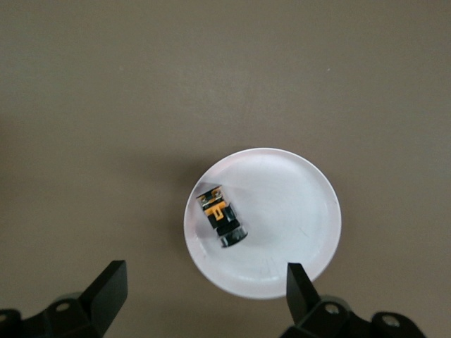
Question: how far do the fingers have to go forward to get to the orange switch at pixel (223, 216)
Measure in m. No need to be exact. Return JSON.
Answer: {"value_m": 0.15}

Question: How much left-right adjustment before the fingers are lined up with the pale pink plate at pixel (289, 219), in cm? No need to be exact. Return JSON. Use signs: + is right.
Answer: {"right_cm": 9}

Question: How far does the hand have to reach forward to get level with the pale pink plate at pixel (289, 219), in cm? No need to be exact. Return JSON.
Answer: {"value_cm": 16}

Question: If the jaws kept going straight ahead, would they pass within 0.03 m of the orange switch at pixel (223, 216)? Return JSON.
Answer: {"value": true}

